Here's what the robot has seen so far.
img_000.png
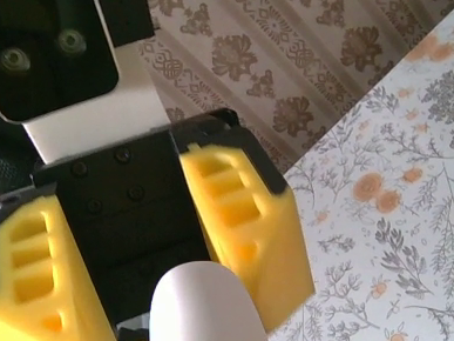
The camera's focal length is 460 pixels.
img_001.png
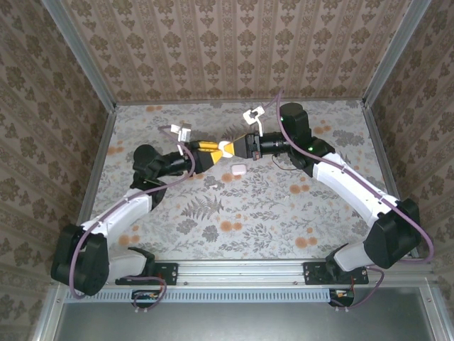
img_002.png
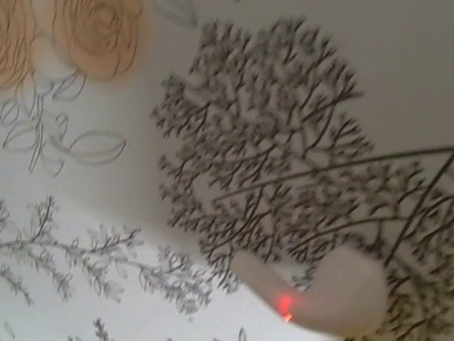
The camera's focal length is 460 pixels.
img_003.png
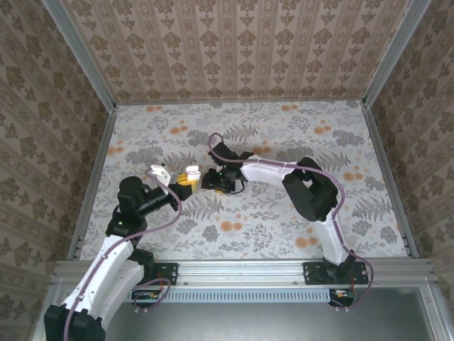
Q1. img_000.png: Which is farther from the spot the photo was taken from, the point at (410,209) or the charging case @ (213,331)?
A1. the point at (410,209)

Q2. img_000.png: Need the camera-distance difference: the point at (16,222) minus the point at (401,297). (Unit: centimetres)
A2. -30.0 cm

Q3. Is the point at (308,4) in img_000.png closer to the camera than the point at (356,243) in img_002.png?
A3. no

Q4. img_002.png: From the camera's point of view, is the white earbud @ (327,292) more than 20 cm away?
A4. no

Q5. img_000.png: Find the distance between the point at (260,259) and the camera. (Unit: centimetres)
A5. 11.1 cm

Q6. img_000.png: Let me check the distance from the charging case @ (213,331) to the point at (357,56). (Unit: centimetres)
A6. 69.5 cm

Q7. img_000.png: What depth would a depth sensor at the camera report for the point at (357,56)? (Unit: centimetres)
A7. 71.2 cm

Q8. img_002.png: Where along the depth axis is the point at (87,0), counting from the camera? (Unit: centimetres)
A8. 10.5 cm

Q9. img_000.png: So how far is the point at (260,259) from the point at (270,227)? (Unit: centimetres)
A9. 1.0 cm

